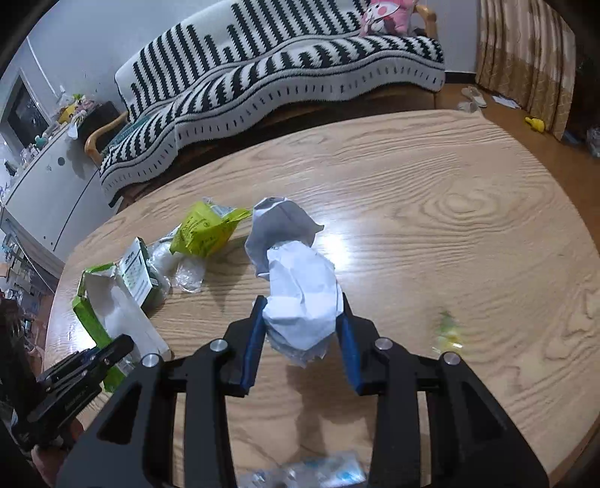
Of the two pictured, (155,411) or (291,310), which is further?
(291,310)

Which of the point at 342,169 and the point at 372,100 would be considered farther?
the point at 372,100

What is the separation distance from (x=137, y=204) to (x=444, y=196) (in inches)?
21.10

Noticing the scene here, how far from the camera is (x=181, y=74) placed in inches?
34.63

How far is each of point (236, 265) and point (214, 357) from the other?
6.51 inches

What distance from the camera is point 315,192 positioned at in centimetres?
25.4

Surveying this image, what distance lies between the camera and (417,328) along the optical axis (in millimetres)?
150

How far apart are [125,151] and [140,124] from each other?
9.25 inches

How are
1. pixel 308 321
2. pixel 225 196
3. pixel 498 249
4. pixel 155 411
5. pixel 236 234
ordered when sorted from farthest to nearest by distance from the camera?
1. pixel 225 196
2. pixel 236 234
3. pixel 498 249
4. pixel 308 321
5. pixel 155 411

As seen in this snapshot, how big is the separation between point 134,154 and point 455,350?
3.667 ft

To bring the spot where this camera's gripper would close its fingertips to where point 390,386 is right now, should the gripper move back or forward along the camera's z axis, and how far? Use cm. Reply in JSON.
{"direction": "back", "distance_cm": 7.4}

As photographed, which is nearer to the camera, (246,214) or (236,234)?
(246,214)

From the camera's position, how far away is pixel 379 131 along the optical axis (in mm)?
286

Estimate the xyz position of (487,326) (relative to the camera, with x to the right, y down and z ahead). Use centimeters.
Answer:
(14.7, 6.3, 12.9)

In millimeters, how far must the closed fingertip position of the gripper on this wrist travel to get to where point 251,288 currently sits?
94

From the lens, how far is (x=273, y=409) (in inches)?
5.71

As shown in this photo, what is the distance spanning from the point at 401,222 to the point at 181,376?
0.676ft

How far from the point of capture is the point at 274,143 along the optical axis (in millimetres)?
337

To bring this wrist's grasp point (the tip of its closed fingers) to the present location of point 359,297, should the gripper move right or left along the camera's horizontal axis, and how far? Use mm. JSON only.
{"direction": "right", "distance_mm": 46}

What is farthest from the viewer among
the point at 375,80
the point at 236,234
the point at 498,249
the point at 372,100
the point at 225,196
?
the point at 372,100

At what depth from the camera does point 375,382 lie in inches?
2.45

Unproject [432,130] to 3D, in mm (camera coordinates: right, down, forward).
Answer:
(190, -167, 261)

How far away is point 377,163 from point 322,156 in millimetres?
73

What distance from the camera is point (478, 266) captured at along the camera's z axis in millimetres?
155

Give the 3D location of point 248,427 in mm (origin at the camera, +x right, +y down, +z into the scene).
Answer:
(-42, 146, 140)

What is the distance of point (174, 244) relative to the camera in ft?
0.71

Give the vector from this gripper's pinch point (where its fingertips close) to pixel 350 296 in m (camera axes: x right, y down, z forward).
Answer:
(0.039, 0.004, 0.051)
